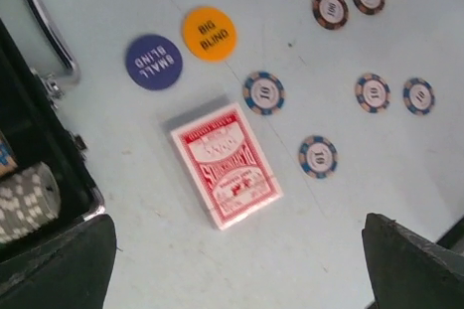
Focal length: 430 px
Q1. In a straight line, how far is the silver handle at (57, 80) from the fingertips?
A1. 24.0 centimeters.

